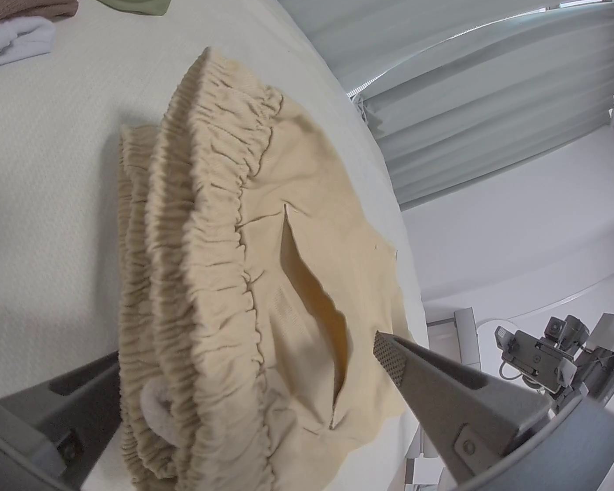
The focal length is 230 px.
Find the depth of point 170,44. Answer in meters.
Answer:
0.108 m
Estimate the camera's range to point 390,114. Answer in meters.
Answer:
1.271 m
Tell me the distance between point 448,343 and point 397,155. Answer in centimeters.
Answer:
190.8 cm
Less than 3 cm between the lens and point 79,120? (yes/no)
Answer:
No
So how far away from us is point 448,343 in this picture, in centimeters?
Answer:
212.6 cm
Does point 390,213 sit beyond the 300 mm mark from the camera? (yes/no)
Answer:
Yes
